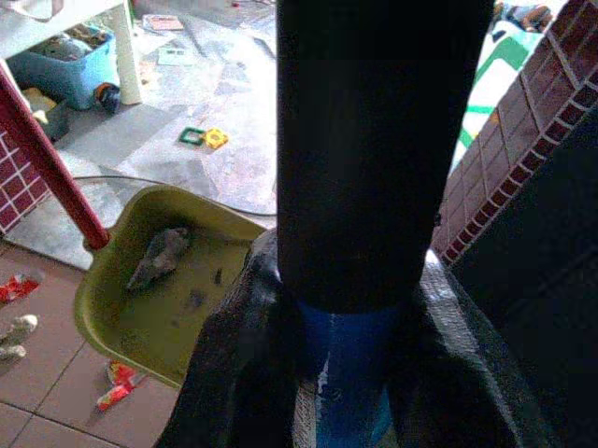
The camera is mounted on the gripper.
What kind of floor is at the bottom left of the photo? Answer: Brownish tiled floor
I'm trying to tell which is farther from the camera, pixel (210, 92) or the point at pixel (341, 374). Answer: I'd go with pixel (210, 92).
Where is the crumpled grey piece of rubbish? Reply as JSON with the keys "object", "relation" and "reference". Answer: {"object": "crumpled grey piece of rubbish", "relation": "in", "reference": "green dustpan"}
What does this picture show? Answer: A dark gripper is in front of a green dustpan with a red handle, with litter and other clutter on the floor around it.
I want to know how far pixel (131, 39) is from the point at pixel (341, 374). Measure in millimeters. Answer: Straight line: 1335 mm.
farther from camera: pixel (373, 27) or pixel (522, 175)? Answer: That's pixel (522, 175).
Estimate the depth separation of pixel (57, 374) relative to pixel (465, 259). Measure in millimeters. Answer: Around 206 mm, I think.
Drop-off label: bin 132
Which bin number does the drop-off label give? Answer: The drop-off label gives bin 132.
